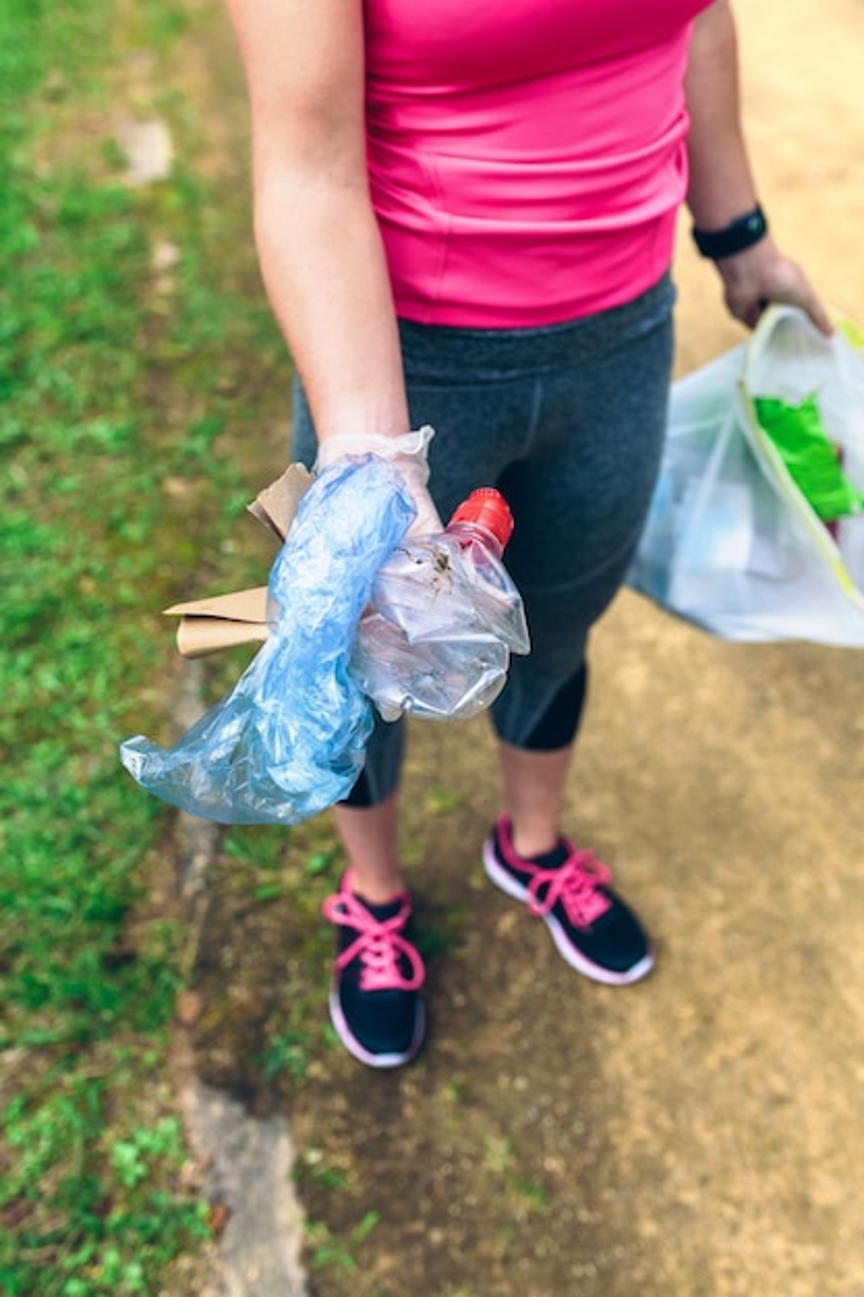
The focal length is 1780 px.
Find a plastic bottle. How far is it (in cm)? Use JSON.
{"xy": [444, 618], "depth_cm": 108.9}
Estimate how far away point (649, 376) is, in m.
1.48
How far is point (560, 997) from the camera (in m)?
1.86
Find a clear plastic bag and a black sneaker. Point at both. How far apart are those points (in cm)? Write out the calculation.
Clear plastic bag: at (295, 668), depth ≈ 109.4 cm
Black sneaker: at (376, 978), depth ≈ 179.8 cm
Offset across the image ≈ 32.3 cm
Depth offset = 179.8 − 109.4 = 70.4 cm
Total distance = √(offset across the image² + depth offset²) = √(32.3² + 70.4²) = 77.5 cm
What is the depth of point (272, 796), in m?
1.14
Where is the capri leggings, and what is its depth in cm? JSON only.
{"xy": [548, 479], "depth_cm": 147.4}
